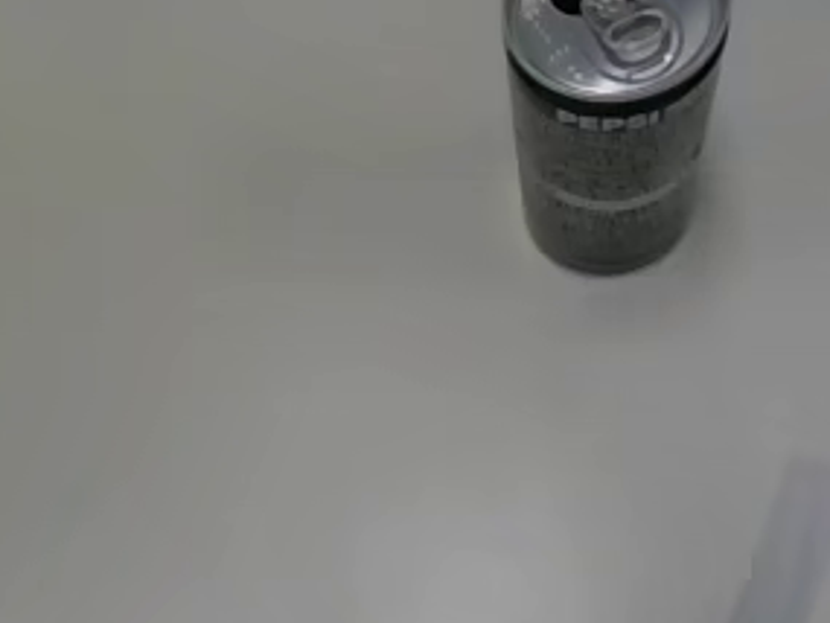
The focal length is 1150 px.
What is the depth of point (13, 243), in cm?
40.3
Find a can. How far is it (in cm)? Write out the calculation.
Position in the image: (615, 53)
Edges: (511, 91), (712, 91)
Span in the image = 712 - 511 = 201 px
Physical span ≈ 4.7 cm
Depth = focal length × physical span / span in the image = 1150 × 4.7 / 201 = 26.9 cm
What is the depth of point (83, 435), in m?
0.375
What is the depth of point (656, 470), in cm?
33.3
